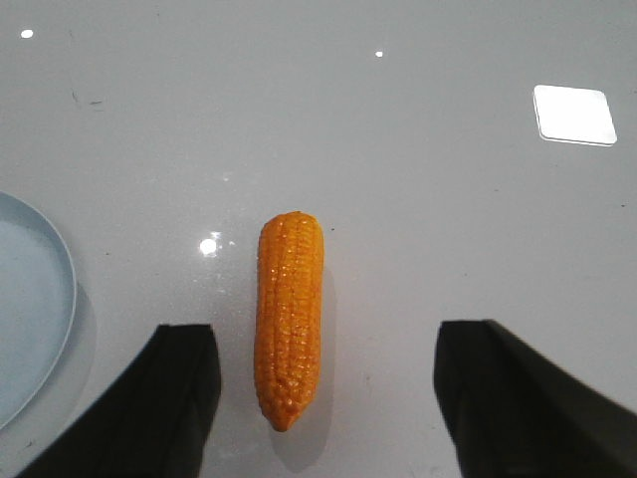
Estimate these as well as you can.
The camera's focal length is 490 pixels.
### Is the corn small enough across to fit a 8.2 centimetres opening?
Yes.

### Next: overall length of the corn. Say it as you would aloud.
Thirteen centimetres.

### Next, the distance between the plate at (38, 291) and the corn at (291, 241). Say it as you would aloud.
Eighteen centimetres.

